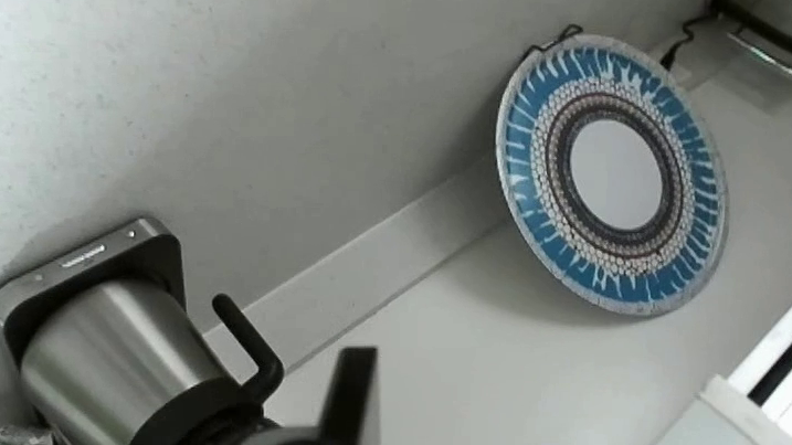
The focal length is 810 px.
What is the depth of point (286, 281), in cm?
106.0
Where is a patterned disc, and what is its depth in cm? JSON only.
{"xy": [612, 177], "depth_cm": 117.6}
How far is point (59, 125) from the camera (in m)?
0.631
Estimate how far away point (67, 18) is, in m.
0.578
